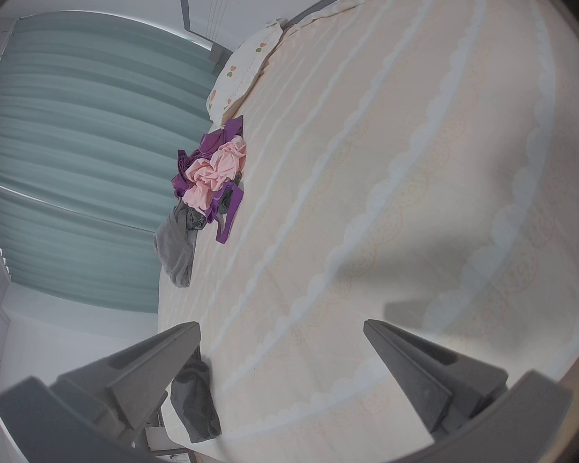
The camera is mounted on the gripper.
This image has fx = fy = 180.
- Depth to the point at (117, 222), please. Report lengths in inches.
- The point at (117, 222) appears at a camera distance of 52.0 inches.
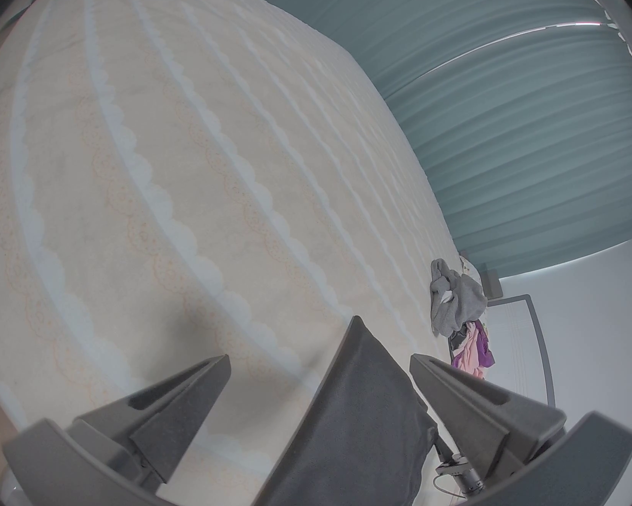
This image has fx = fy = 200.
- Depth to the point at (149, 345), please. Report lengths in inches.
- The point at (149, 345) appears at a camera distance of 3.2 inches.
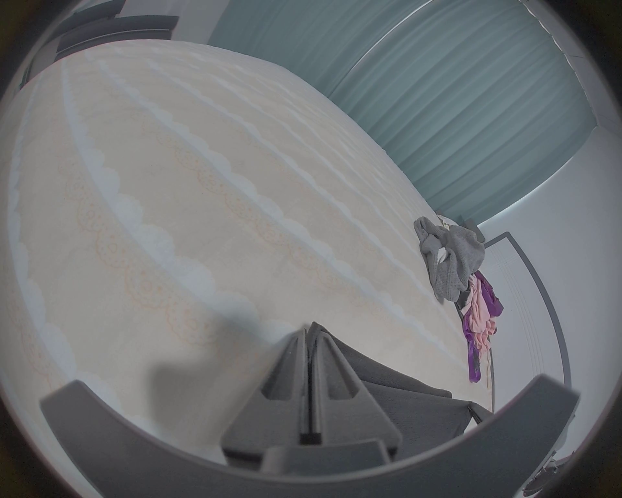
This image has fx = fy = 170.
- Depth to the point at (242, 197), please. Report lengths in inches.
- The point at (242, 197) appears at a camera distance of 4.6 inches.
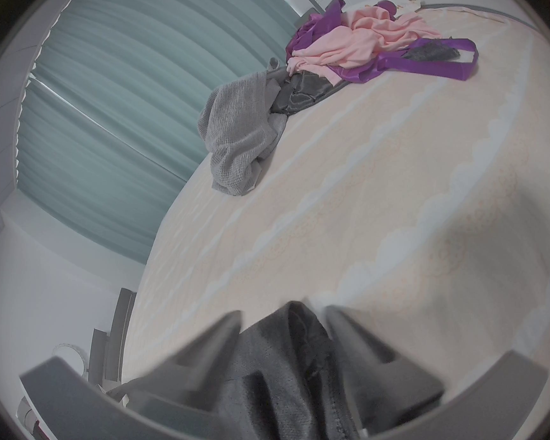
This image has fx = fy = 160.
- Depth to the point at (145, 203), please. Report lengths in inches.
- The point at (145, 203) appears at a camera distance of 58.9 inches.
